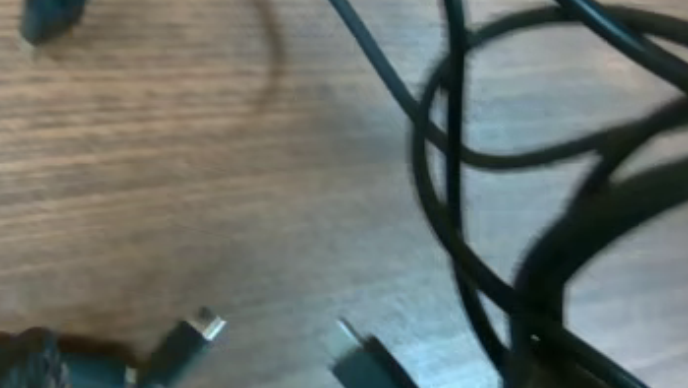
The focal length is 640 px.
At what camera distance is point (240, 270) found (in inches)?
7.39

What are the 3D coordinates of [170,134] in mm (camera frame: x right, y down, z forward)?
(-48, -16, 170)

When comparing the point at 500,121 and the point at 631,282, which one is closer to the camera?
the point at 500,121

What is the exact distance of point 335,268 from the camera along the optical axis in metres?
0.20

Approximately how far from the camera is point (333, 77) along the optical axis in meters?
0.19

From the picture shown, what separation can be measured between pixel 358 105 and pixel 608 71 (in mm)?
113

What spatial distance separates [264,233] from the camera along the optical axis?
18.9 cm

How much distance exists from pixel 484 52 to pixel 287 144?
0.08 m

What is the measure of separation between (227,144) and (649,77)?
182 millimetres

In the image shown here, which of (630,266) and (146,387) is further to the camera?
(630,266)

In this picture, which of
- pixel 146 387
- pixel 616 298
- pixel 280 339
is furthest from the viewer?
pixel 616 298

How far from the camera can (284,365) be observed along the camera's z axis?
0.20 m

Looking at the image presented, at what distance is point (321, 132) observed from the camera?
7.62 inches

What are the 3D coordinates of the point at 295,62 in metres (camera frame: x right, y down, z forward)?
(-0.014, -0.039, 0.185)

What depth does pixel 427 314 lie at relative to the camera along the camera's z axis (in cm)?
22.6

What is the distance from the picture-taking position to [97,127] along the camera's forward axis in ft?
0.53

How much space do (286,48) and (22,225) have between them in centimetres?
8.6

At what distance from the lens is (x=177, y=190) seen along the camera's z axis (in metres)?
0.17

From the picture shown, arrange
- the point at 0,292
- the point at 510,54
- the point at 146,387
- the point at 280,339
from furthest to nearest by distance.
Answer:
the point at 510,54, the point at 280,339, the point at 146,387, the point at 0,292

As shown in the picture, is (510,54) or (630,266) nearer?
(510,54)

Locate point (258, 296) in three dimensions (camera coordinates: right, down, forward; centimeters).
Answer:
(-2.6, 3.0, 19.2)

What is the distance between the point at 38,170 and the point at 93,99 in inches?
0.89

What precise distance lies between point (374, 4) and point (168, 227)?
0.09 m
